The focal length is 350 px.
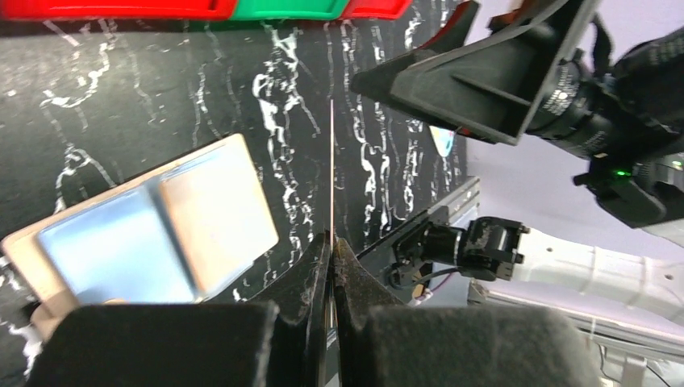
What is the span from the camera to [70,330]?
0.104 feet

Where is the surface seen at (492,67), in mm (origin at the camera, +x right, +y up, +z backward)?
(90, 74, -198)

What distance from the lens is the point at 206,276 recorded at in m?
0.255

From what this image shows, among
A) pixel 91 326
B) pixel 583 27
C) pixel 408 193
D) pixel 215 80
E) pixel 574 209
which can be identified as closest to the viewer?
pixel 91 326

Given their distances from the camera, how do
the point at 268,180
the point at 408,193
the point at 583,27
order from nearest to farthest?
the point at 583,27
the point at 268,180
the point at 408,193

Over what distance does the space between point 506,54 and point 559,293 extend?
2.398 feet

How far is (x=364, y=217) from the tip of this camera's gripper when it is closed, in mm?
293

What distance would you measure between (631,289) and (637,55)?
313 millimetres

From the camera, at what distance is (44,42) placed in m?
0.181

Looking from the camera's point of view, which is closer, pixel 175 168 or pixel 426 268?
pixel 175 168

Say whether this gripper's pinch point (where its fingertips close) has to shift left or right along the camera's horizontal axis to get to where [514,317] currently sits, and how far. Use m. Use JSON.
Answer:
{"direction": "right", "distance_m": 0.019}

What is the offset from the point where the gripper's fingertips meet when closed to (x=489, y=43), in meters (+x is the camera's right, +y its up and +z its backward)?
(0.087, 0.102, -0.041)

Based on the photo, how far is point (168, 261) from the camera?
0.767ft

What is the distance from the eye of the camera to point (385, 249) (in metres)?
0.494

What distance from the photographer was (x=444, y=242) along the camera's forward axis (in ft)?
1.758

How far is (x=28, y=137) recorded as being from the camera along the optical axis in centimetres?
17.9

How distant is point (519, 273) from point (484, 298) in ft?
1.278

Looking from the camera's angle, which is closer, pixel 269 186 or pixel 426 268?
pixel 269 186

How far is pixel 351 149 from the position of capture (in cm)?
40.6

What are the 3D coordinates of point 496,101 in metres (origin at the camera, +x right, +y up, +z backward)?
(0.094, 0.056, -0.204)

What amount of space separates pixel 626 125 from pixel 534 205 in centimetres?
52.6

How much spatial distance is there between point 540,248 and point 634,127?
0.243m

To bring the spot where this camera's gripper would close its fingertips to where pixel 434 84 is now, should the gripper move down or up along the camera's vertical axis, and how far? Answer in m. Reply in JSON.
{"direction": "up", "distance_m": 0.081}

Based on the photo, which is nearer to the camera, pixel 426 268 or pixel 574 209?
pixel 426 268

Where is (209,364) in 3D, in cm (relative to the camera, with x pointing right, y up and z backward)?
(-1.1, -1.4, -3.0)

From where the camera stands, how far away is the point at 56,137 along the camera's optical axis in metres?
0.188

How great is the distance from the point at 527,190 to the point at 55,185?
77.8cm
